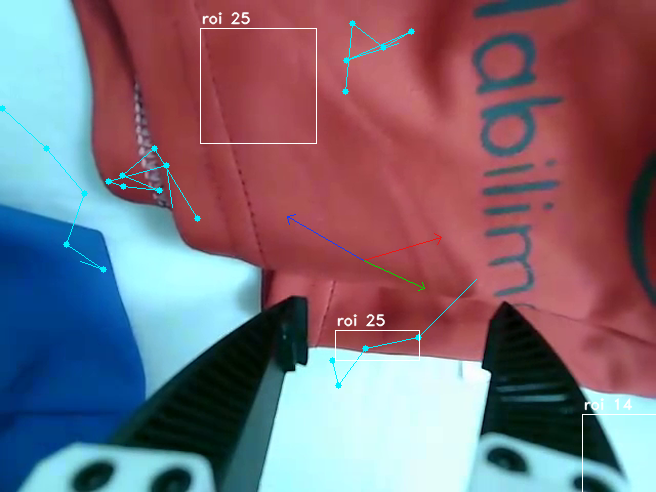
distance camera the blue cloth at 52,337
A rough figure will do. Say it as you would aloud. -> Fourteen centimetres.
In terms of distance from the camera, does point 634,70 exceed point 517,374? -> Yes.
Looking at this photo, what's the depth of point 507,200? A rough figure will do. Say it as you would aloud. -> Thirteen centimetres.
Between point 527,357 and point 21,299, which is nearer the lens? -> Point 527,357.
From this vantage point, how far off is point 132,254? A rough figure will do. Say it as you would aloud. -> Fourteen centimetres.
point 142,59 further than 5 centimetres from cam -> Yes.
